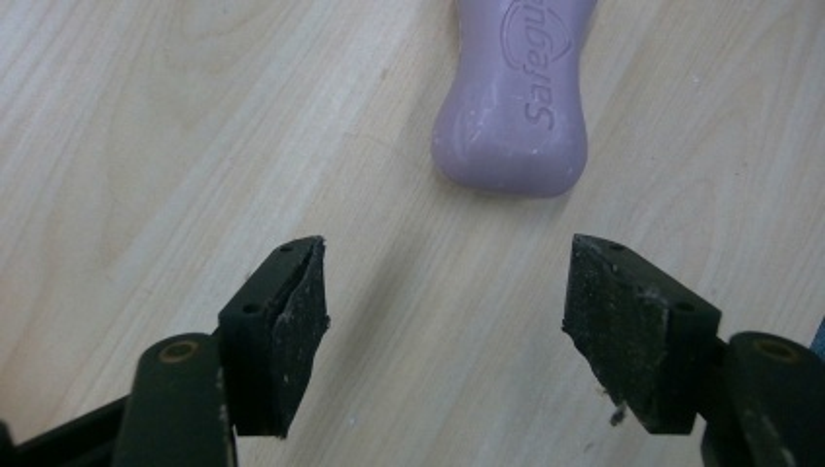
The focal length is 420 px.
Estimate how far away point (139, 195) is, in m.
0.151
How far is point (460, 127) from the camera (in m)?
0.129
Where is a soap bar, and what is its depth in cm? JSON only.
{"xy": [516, 96], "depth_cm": 12.6}
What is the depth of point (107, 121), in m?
0.152
